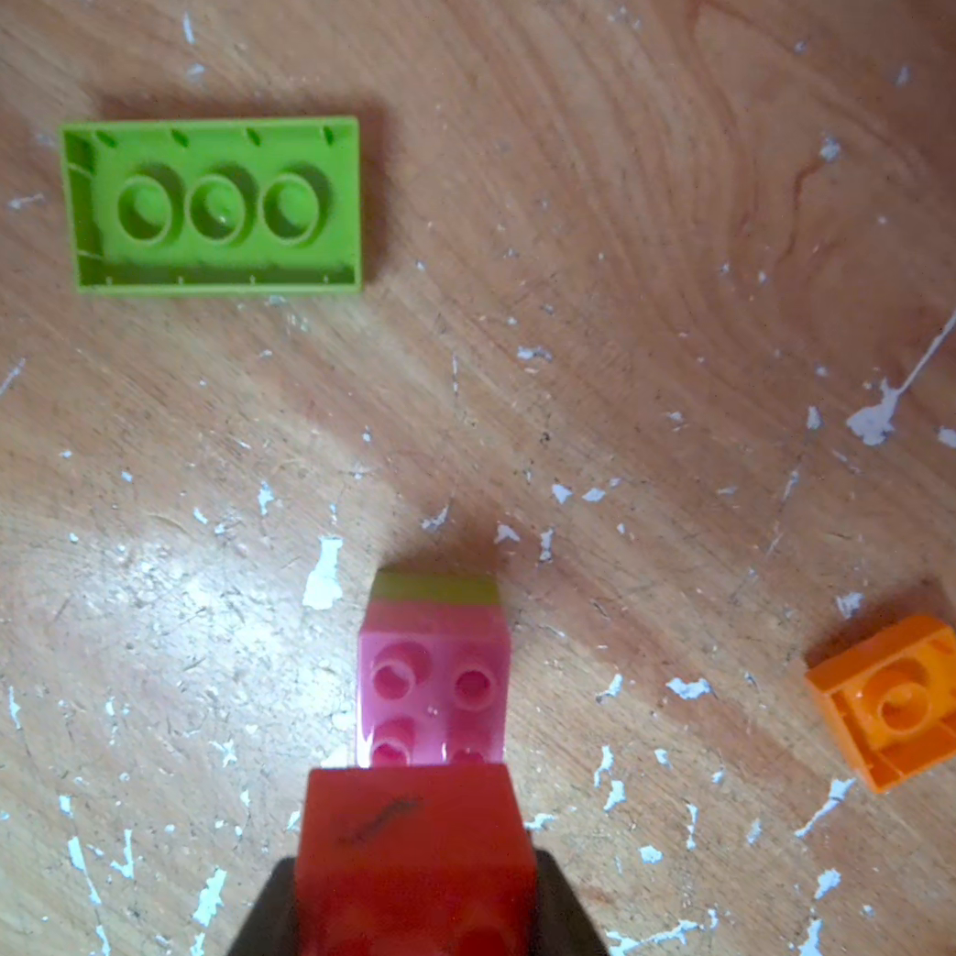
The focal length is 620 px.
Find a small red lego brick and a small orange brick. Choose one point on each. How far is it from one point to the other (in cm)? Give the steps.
Small red lego brick: at (417, 861), depth ≈ 7.9 cm
Small orange brick: at (900, 697), depth ≈ 15.1 cm
Difference across the image ≈ 11.9 cm
Depth difference = 15.1 − 7.9 = 7.2 cm
Total distance = √(difference across the image² + depth difference²) = √(11.9² + 7.2²) = 13.9 cm
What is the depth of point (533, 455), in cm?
15.5
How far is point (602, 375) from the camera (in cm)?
15.0
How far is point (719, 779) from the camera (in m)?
0.17
